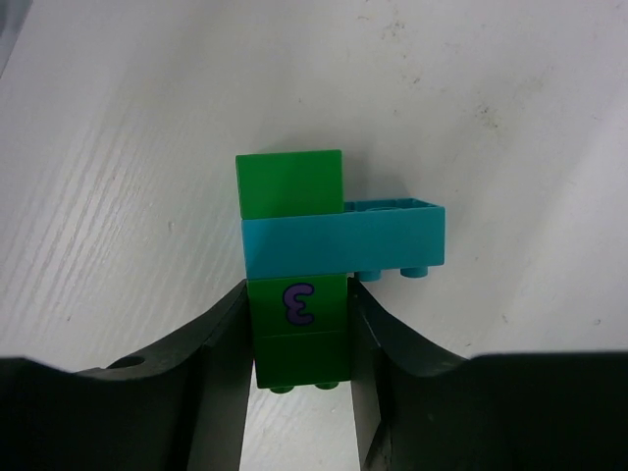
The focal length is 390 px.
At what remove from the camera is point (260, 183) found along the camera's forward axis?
0.118 meters

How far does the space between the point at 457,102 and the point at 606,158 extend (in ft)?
0.229

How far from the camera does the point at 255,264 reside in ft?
0.401

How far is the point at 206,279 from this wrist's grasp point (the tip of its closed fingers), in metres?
0.038

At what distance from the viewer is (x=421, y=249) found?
0.409ft

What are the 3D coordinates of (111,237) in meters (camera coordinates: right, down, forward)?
(-0.077, 0.000, 0.145)

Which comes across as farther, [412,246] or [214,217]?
[214,217]

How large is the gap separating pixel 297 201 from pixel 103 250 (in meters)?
0.080

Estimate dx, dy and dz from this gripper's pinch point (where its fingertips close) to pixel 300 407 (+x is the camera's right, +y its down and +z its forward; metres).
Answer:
(-0.001, 0.054, 0.018)

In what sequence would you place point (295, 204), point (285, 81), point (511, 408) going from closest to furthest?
point (511, 408), point (295, 204), point (285, 81)

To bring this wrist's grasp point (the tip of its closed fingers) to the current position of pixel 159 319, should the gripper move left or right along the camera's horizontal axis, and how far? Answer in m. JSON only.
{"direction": "left", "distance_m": 0.057}

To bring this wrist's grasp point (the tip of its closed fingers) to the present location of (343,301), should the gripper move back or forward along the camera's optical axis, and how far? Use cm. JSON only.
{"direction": "back", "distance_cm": 2.1}

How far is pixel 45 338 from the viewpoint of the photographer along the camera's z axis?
0.490ft

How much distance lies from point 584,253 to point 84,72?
210mm

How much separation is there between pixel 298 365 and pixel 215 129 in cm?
8.9

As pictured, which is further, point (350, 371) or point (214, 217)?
point (214, 217)

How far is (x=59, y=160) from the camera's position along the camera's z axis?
138 millimetres

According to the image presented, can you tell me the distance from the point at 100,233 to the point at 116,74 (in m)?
0.057

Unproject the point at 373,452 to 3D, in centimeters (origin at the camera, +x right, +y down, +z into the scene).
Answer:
(1.2, 4.4, 7.8)

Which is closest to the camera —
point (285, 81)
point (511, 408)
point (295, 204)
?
point (511, 408)

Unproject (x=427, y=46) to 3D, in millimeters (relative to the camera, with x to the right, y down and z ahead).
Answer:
(41, -71, 143)

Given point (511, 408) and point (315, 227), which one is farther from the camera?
point (315, 227)

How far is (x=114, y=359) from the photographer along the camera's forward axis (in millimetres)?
154

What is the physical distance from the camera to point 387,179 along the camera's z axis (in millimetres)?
151

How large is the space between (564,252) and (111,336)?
7.53 inches

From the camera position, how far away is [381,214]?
0.121m

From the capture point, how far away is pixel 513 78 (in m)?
0.148
